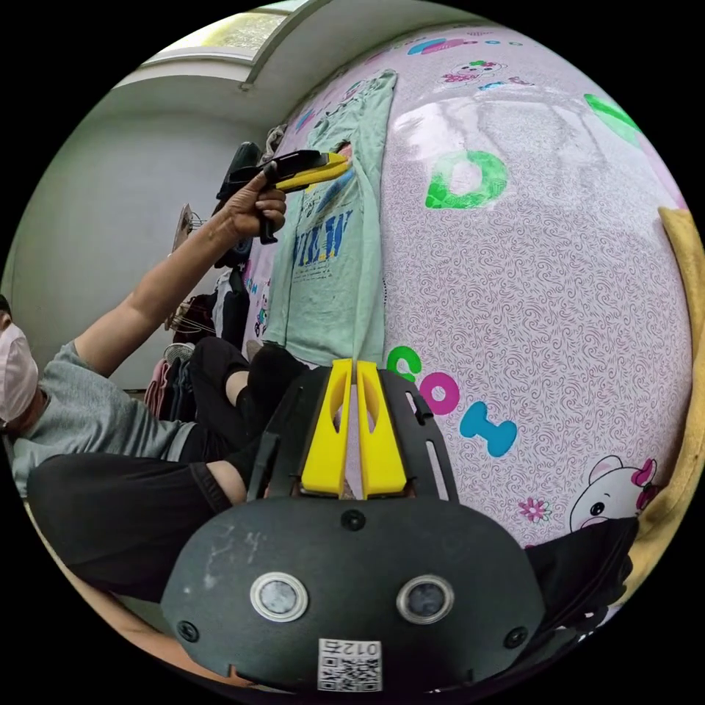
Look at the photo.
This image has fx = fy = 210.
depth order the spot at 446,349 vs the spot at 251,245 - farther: the spot at 251,245
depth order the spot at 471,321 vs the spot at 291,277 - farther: the spot at 291,277
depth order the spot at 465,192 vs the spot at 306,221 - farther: the spot at 306,221
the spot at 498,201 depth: 7.5 inches
